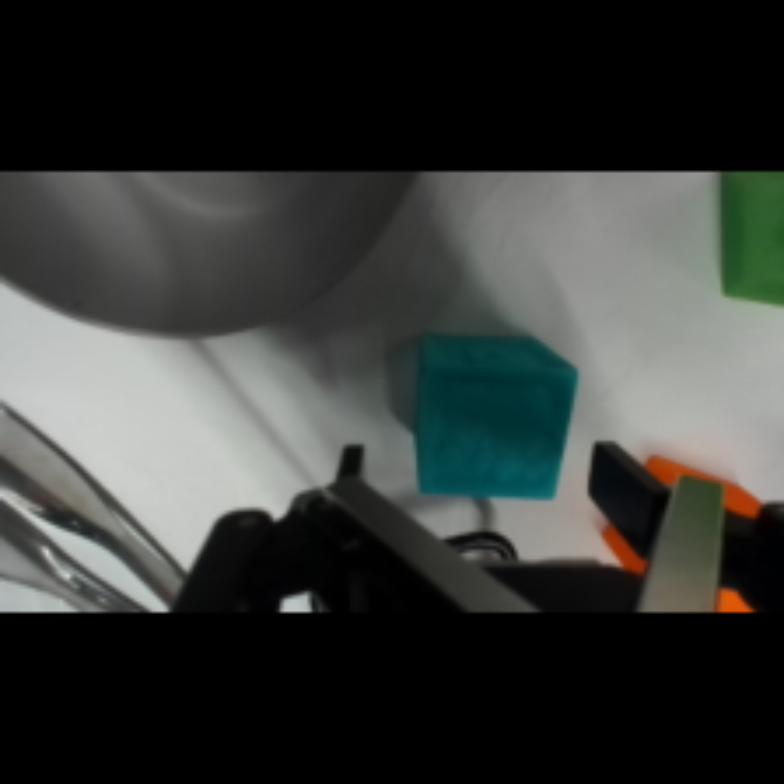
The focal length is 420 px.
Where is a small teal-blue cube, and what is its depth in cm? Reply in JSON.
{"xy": [495, 418], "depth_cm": 16.1}
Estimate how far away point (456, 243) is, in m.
0.189
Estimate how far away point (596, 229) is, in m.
0.187
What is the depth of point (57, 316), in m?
0.200
